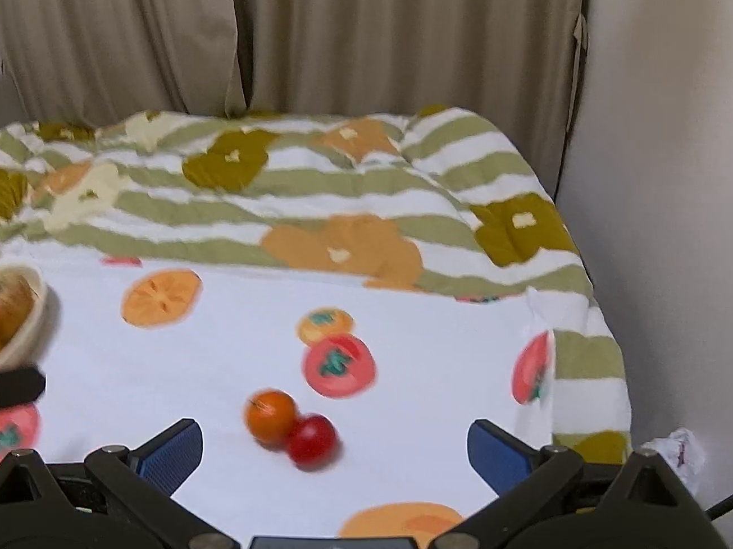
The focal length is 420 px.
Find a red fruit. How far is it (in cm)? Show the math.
Pixel: (313, 439)
Opposite edges: (289, 458), (334, 427)
Size in the image = sqrt((334 - 289)^2 + (458 - 427)^2) = 55 px
Real size: about 3.6 cm
Depth = focal length * real size / size in the image = 420 * 3.6 / 55 = 27.5 cm
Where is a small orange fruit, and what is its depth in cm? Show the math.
Pixel: (271, 417)
Opposite edges: (255, 439), (284, 392)
Size in the image = sqrt((284 - 255)^2 + (439 - 392)^2) = 55 px
Real size: about 3.8 cm
Depth = focal length * real size / size in the image = 420 * 3.8 / 55 = 29.0 cm
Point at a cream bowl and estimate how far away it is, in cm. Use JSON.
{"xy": [31, 327], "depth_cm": 32.7}
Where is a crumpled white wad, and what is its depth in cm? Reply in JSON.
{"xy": [677, 451], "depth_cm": 48.4}
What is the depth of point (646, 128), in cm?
65.6
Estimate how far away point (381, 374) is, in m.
0.322
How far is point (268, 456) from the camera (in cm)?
27.6
